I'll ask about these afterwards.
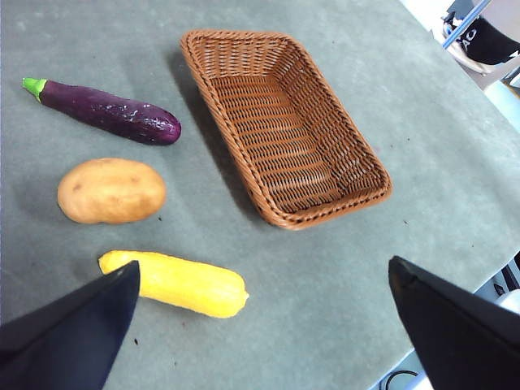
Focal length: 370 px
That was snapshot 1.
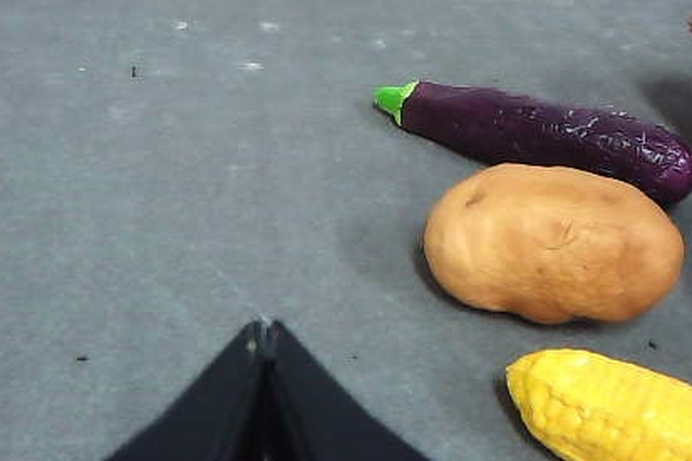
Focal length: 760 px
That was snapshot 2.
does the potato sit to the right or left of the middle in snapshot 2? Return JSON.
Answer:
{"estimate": "right"}
